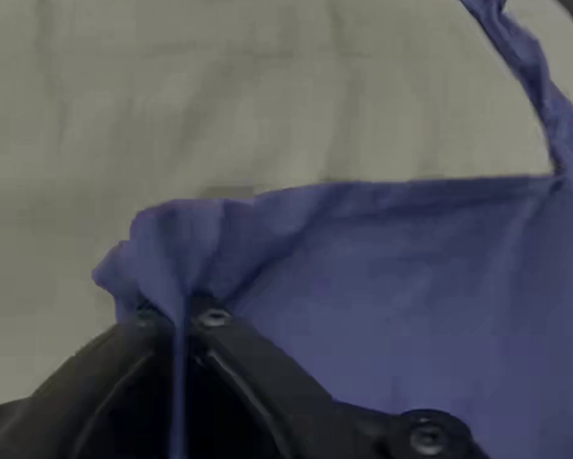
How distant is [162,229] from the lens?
0.456 feet

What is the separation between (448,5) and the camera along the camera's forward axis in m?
0.328

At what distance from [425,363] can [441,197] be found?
93mm

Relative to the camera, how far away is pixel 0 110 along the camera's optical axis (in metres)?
0.125

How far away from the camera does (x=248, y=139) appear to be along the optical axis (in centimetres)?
16.7

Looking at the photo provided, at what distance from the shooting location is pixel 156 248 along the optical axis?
13.6cm

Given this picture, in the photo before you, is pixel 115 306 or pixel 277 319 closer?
pixel 115 306

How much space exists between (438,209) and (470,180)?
0.034 m

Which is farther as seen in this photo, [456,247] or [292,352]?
[456,247]

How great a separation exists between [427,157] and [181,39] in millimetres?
165

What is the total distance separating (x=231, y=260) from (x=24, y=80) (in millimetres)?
144

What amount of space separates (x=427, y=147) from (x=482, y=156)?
0.177 feet

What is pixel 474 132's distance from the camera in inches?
9.22

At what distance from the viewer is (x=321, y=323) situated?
6.43 inches

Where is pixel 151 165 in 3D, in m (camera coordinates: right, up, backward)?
(-0.059, 0.028, -0.145)

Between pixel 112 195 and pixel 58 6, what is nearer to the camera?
pixel 112 195

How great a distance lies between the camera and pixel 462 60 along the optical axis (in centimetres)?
27.6

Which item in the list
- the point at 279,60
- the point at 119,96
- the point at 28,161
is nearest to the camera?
the point at 28,161

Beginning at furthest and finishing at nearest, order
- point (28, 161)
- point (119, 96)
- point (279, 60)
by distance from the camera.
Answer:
point (279, 60), point (119, 96), point (28, 161)

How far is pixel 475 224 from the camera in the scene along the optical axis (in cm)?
21.2

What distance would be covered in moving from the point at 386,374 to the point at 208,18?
0.234 m

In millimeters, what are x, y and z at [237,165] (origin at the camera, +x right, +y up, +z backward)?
(-22, 30, -160)

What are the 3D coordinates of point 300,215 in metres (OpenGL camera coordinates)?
(0.007, 0.006, -0.167)
